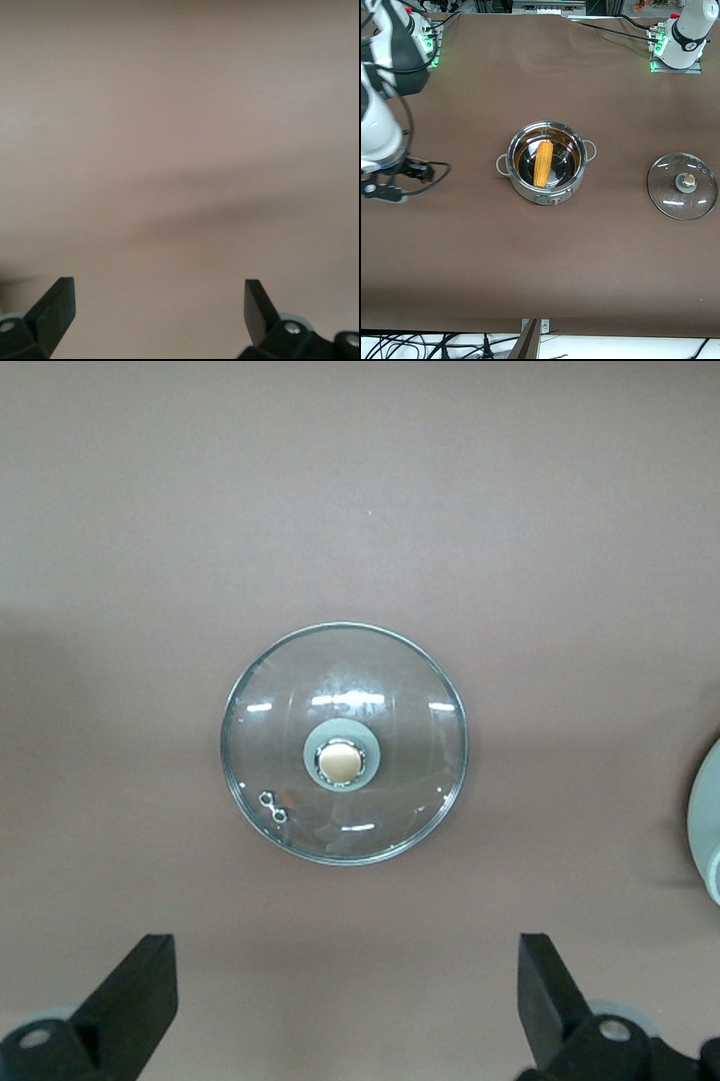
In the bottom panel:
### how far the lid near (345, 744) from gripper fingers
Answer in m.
roughly 0.373 meters

